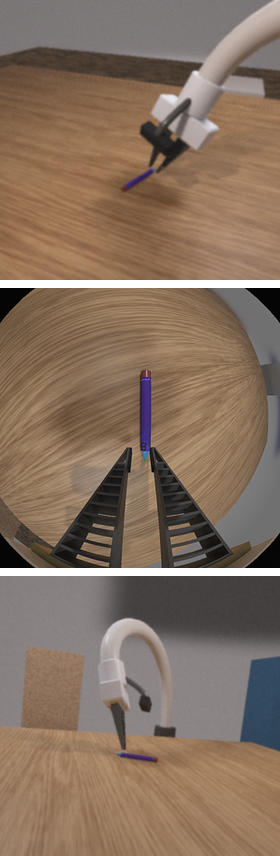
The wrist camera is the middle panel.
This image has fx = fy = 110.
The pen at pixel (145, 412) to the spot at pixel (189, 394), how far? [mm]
73
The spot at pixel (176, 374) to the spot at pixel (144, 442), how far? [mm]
94
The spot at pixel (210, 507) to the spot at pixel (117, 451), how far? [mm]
317
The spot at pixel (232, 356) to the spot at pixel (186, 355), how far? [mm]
208
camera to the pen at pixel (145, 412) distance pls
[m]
0.106
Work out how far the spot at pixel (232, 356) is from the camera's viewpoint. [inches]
6.8
